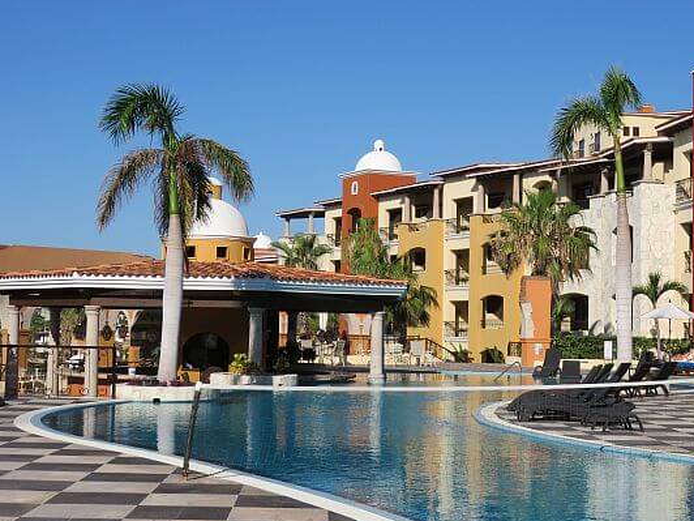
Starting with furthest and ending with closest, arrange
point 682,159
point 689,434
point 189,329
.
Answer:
point 682,159 → point 189,329 → point 689,434

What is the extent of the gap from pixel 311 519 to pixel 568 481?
403cm

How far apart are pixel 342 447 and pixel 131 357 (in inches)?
855

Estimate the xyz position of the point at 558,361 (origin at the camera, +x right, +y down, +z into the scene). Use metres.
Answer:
(5.44, 2.58, 27.30)

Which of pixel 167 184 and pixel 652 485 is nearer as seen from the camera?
pixel 652 485

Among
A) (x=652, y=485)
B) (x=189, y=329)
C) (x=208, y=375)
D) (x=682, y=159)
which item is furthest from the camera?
(x=682, y=159)

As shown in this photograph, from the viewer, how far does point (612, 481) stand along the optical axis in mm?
11498

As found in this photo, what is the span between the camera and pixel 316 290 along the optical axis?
95.6 feet

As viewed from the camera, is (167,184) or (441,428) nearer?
(441,428)

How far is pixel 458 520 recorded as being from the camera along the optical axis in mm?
9393

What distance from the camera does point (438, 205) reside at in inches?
2219

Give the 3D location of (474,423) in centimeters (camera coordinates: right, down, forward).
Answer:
(216, 277, 1815)

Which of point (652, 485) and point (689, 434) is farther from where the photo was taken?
point (689, 434)

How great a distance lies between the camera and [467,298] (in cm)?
5302

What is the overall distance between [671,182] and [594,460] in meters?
32.1

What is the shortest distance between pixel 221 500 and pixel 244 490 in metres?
0.61

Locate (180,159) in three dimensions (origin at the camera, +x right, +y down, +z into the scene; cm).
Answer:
(-348, -210, 2241)

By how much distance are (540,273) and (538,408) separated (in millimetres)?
28229

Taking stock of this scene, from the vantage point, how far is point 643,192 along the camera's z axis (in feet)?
139

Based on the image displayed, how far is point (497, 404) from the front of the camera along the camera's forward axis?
824 inches

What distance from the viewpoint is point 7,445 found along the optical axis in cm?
1313

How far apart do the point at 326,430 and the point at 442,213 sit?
40209 millimetres

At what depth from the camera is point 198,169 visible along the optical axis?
22.7 m
